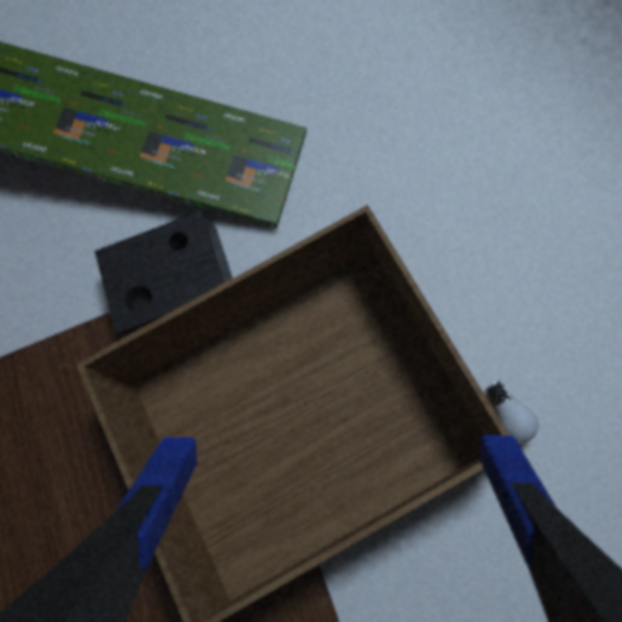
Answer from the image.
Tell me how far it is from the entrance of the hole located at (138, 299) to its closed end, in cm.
About 1.1 cm
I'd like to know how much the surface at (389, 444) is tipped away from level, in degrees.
About 0°
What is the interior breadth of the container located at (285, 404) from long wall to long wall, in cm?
About 13.7 cm
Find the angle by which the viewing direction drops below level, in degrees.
About 73°
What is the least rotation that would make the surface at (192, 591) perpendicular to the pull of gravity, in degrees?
About 90°
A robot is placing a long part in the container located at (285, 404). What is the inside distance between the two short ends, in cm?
About 16.5 cm
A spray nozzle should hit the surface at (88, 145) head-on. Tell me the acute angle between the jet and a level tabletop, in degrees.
About 80°
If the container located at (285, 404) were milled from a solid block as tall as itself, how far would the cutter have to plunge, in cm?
About 5.8 cm
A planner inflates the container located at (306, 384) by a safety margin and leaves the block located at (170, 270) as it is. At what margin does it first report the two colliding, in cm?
About 0.8 cm
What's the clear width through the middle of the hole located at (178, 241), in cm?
About 1.2 cm
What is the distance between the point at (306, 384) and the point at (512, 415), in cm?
About 11.8 cm
